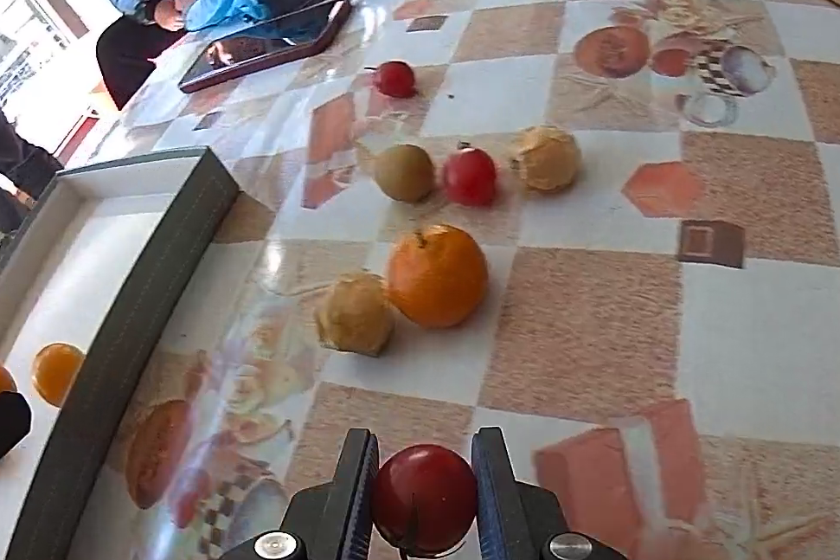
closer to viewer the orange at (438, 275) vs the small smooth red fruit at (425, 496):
small smooth red fruit
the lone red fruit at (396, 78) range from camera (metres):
0.27
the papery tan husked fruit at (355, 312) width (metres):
0.03
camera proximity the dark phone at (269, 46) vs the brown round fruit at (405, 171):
brown round fruit
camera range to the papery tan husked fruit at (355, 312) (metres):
0.18
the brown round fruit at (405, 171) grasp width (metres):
0.03
